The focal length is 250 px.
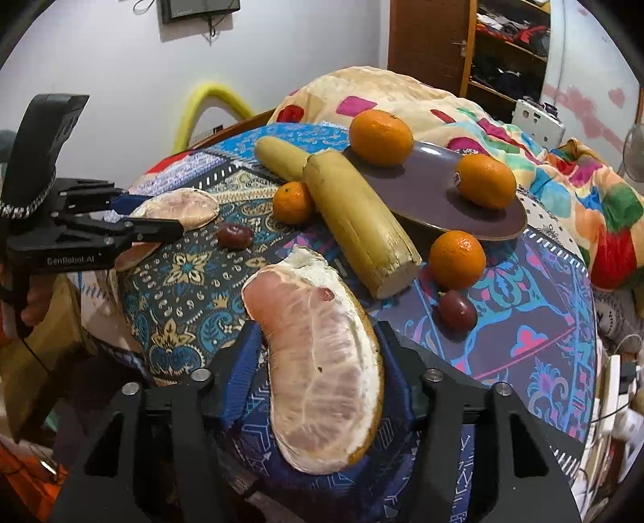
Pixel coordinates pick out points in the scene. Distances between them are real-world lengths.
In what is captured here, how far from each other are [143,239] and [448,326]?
0.205 m

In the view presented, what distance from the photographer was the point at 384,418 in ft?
0.303

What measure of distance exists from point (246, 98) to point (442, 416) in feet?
5.126

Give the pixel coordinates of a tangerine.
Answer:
[457,259]

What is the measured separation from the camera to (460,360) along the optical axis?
4.38 inches

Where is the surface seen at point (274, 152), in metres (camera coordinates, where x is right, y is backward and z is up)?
(-0.039, -0.222, 0.111)

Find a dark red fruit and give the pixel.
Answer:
(457, 311)

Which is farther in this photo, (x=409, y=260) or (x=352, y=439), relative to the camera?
(x=409, y=260)

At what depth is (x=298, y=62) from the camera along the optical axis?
1274mm

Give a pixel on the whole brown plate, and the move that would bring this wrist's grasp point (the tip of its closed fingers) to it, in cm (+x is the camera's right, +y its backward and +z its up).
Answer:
(435, 193), offset (11.4, -8.1, 10.7)

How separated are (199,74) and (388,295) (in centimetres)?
134.8

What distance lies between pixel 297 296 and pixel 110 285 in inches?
7.15

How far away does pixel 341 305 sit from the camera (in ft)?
0.353

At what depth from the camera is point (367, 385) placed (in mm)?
85

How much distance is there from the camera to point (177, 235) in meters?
0.171

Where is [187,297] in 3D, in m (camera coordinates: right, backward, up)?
(-0.078, -0.138, -0.019)

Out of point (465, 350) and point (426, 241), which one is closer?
point (465, 350)

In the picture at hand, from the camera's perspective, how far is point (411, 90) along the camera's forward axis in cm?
63.0

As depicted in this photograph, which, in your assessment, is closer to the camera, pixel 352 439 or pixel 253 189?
pixel 352 439

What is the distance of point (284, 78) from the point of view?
127.7 cm
